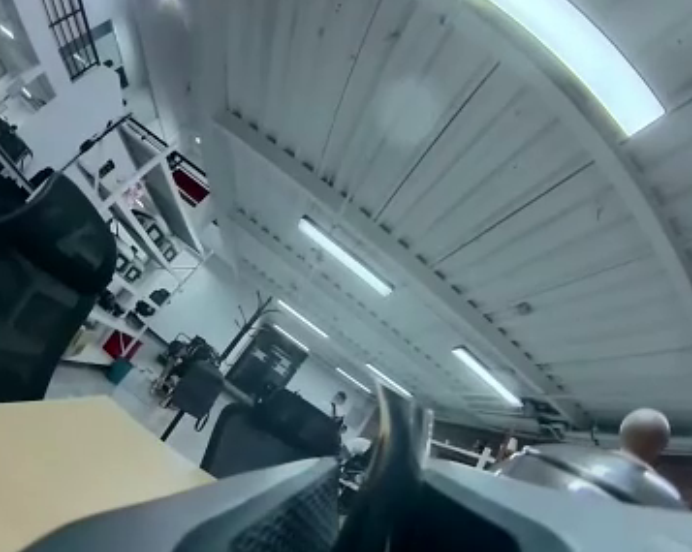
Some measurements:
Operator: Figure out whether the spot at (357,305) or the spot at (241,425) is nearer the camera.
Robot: The spot at (241,425)
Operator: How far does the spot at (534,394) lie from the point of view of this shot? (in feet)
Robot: ~9.1 feet
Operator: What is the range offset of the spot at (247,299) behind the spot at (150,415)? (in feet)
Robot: ~6.9 feet
